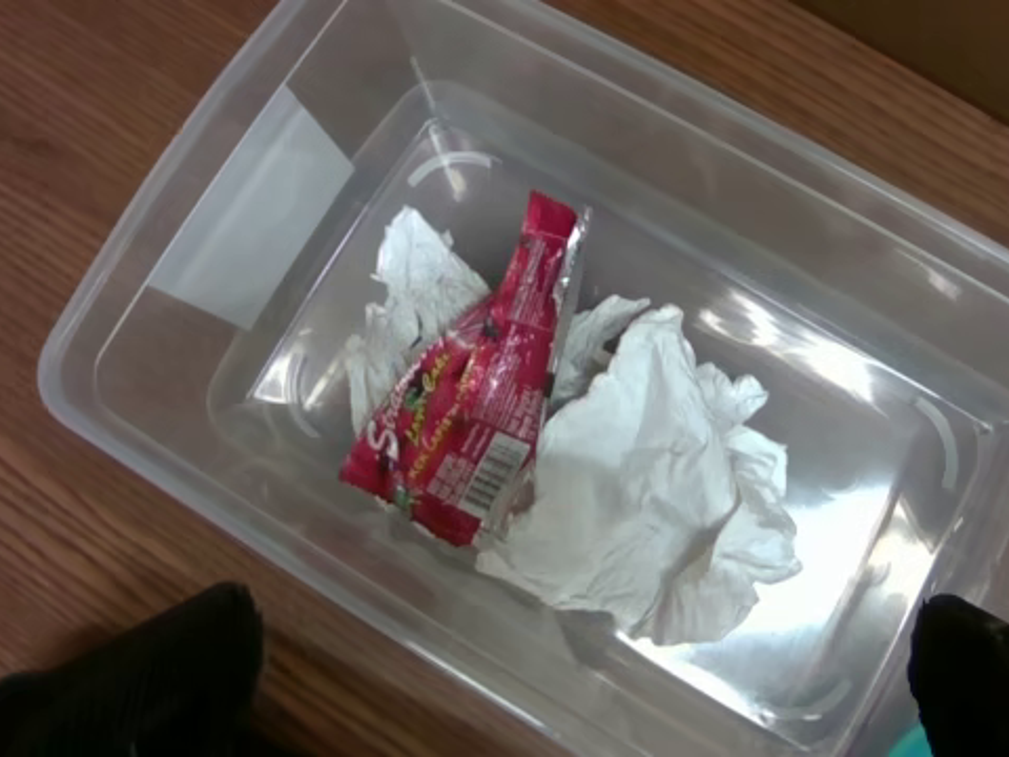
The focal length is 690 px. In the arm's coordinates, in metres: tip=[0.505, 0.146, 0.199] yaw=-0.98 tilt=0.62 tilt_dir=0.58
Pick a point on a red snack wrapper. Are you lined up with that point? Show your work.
Red snack wrapper: pixel (444, 451)
Where the gripper would land if it went straight down: (578, 541)
Gap right in the picture ≈ -0.052 m
Gap up in the picture ≈ 0.034 m
Picture right, in the arm's axes = (cos(yaw), sin(yaw)) = (cos(-0.98), sin(-0.98)) = (0.557, -0.830)
Picture up, in the arm's axes = (-sin(yaw), cos(yaw)) = (0.830, 0.557)
Move = gap right × picture right + gap up × picture up = -0.052 × (0.557, -0.830) + 0.034 × (0.830, 0.557) = (-0.001, 0.062) m
New position = tip + move = (0.505, 0.146) + (-0.001, 0.062) = (0.504, 0.208) m
Length of the move = √((-0.001)² + 0.062²) = 0.062 m
Lined up (within 0.02 m)? 0.062 ≥ 0.02, so no
